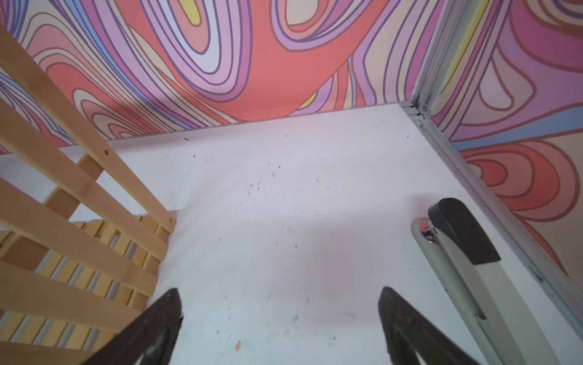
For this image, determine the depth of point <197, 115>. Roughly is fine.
49 cm
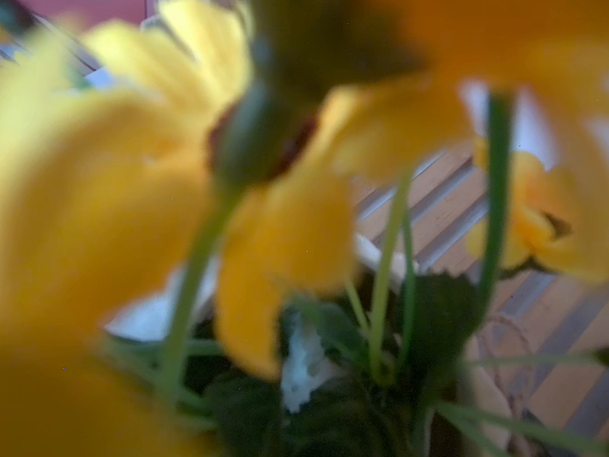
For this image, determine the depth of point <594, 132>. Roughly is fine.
4 cm
